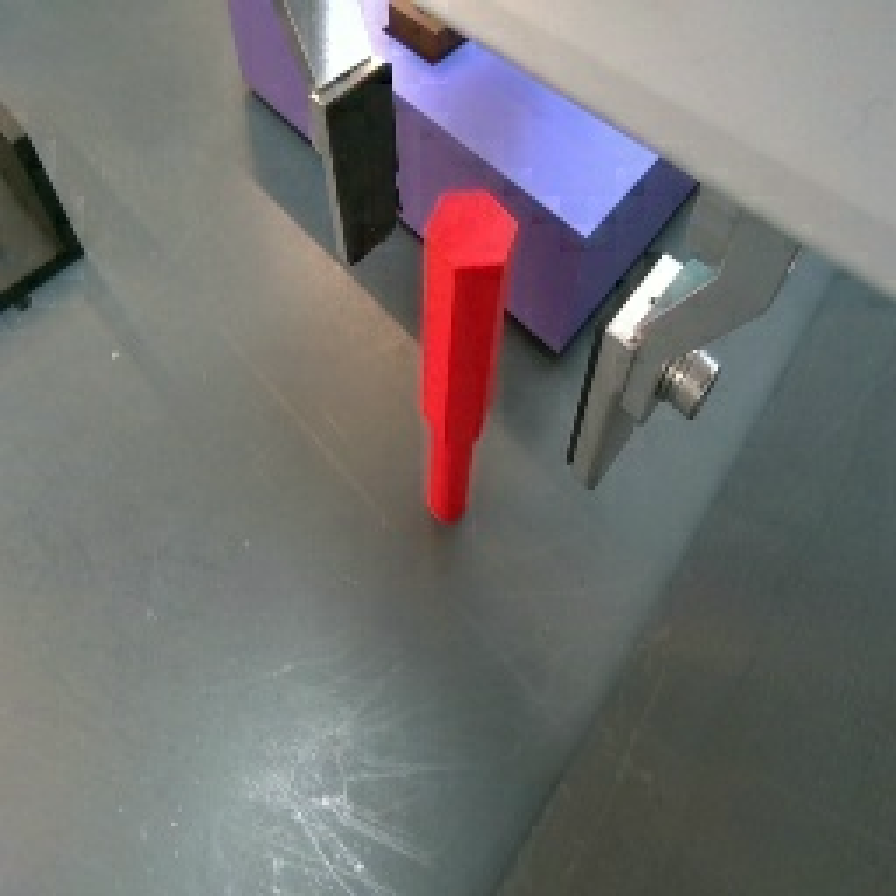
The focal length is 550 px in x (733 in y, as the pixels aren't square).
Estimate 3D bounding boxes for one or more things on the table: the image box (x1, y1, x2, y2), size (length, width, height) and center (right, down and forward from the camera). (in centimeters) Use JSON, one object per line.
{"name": "red hexagonal peg", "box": [424, 192, 518, 522], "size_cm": [2.1, 2.0, 10.0], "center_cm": [0.2, -1.1, 16.9]}

